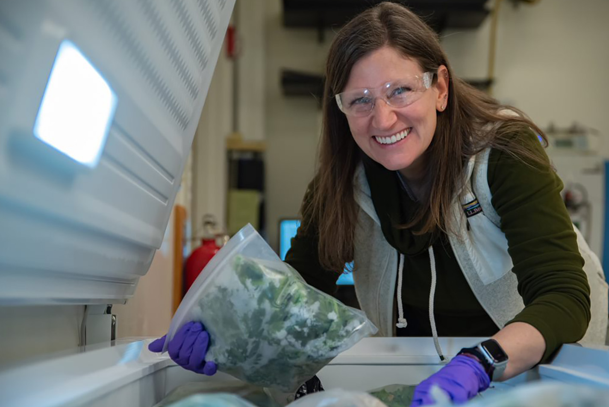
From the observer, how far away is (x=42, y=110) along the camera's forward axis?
54 cm

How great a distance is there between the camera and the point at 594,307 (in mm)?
1349

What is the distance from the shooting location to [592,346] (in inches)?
35.4

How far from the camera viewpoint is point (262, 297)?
0.78 meters

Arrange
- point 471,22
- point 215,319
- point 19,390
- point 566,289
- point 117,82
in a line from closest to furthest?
point 19,390, point 117,82, point 215,319, point 566,289, point 471,22

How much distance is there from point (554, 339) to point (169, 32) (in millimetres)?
718

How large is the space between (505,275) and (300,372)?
0.60 m

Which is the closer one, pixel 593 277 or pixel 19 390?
pixel 19 390

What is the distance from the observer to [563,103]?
4695 millimetres

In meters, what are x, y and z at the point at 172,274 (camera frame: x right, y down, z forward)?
(-0.46, 0.24, 2.04)

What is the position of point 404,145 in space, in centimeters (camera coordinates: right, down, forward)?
(20, -12, 119)

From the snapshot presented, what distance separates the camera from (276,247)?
4363mm

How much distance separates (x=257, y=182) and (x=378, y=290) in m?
2.74

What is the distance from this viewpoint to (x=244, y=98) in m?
4.42

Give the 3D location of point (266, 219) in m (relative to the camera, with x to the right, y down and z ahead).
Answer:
(-0.29, 0.12, 4.39)

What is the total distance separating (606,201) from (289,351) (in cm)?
382

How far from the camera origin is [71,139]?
603mm

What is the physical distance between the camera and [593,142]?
15.2ft

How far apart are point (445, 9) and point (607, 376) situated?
3773 mm

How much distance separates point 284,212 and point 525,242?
3576 millimetres

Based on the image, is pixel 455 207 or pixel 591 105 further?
pixel 591 105

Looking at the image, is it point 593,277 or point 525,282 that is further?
point 593,277

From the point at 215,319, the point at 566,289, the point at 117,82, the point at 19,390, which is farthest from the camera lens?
the point at 566,289
